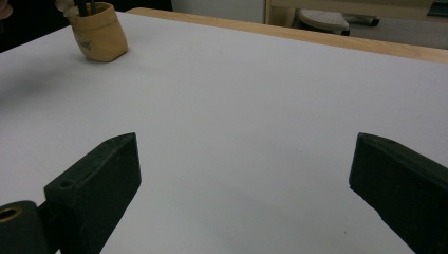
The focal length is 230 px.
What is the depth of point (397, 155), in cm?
7.2
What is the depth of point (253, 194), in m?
0.20
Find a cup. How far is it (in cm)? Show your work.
Position in the image: (99, 33)
Edges: (79, 44), (118, 24)
Size in pixels = √((118 − 79)² + (44 − 24)²) = 44 px
Actual size ≈ 7.3 cm
Distance = focal length × actual size ÷ size in pixels = 230 × 7.3 ÷ 44 = 38.2 cm
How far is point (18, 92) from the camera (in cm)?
34.9
